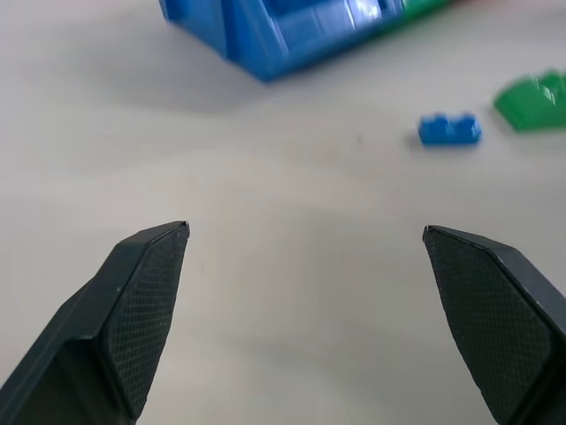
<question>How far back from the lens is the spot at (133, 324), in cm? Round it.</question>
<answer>7 cm</answer>
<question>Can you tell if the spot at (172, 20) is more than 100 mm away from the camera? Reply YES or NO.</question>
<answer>YES</answer>
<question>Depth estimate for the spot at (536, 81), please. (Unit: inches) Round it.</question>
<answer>8 in</answer>
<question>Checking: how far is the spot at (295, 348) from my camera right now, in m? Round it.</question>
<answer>0.11 m</answer>
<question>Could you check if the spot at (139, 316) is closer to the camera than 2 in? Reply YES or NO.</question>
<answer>NO</answer>
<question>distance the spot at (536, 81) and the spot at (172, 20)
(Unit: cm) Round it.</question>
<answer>28 cm</answer>
